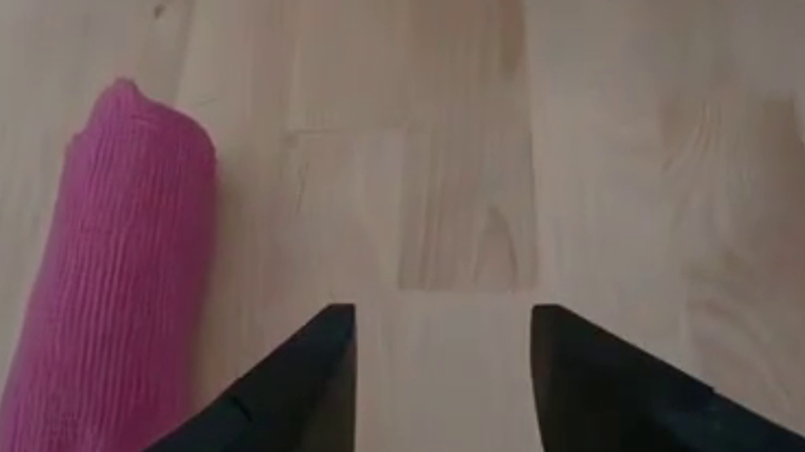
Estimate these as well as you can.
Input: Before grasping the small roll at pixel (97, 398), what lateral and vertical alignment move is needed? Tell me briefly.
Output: 3.3 inches to the left and 2.0 inches down should do it.
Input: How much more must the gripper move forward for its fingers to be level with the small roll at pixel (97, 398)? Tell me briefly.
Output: 2.4 inches ahead.
